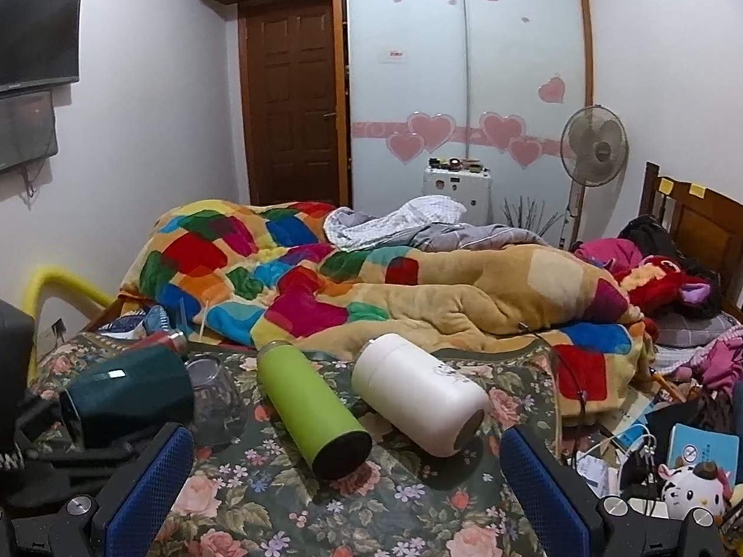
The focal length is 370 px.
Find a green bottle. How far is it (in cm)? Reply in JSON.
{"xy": [313, 414], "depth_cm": 33.2}
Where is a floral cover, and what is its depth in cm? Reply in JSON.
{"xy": [331, 556], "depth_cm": 26.6}
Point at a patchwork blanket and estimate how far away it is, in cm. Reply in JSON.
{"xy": [355, 296], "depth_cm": 79.4}
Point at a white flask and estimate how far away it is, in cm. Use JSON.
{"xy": [420, 402], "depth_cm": 32.3}
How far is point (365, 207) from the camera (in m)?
2.151
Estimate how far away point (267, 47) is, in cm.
213.9
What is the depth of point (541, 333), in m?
0.629
